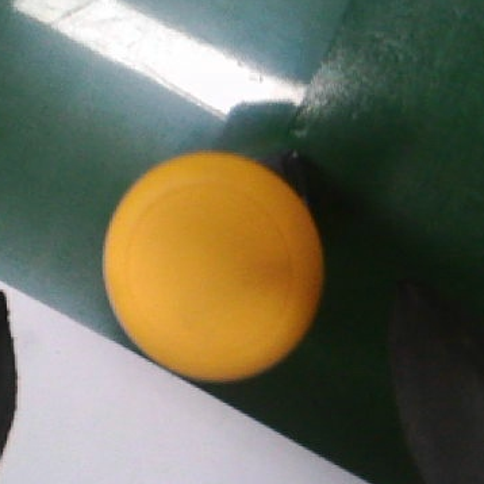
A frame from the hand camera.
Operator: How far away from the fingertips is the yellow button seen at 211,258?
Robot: Around 1.6 cm to the yellow button seen at 211,258.
